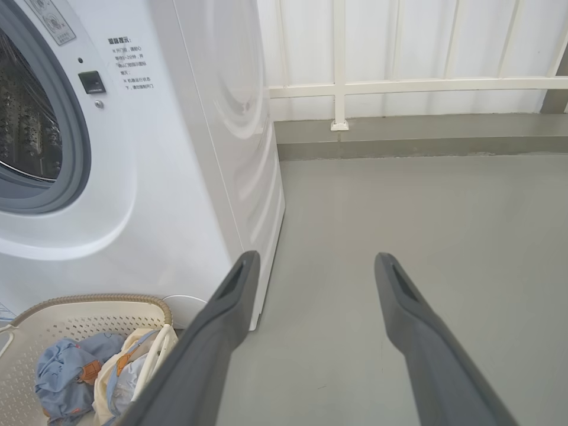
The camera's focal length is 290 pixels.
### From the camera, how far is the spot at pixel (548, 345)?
450 mm.

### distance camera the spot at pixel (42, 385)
429 mm.

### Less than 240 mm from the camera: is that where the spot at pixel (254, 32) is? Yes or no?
No.

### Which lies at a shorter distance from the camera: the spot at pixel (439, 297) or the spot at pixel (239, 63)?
The spot at pixel (239, 63).

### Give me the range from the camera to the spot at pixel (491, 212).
741 mm.

